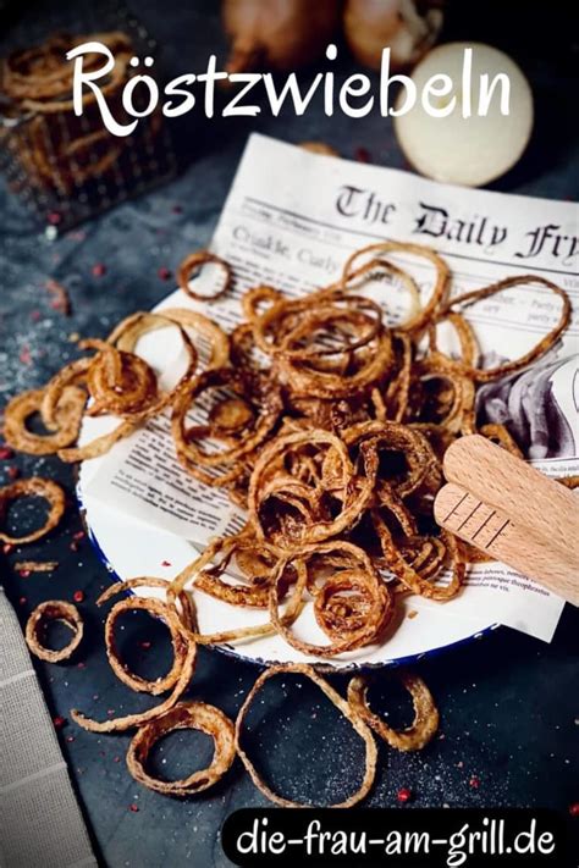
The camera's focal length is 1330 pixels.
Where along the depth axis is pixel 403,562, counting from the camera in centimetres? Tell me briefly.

58.3 cm or so.

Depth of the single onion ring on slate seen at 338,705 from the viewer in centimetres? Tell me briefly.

Close to 58.9 cm.

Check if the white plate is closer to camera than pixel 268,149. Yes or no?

yes

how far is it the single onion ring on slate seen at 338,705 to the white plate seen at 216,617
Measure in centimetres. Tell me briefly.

It's about 6.7 cm.

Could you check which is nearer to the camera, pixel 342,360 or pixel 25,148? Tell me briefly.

Pixel 342,360 is nearer.

